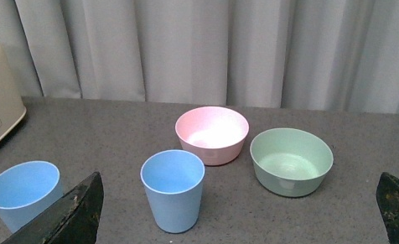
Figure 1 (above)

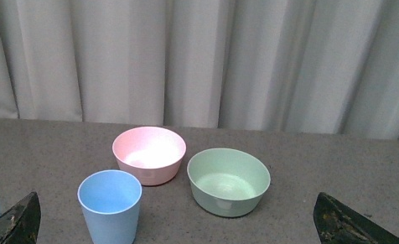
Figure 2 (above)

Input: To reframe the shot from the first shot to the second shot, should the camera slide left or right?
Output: right
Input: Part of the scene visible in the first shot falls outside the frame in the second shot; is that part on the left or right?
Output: left
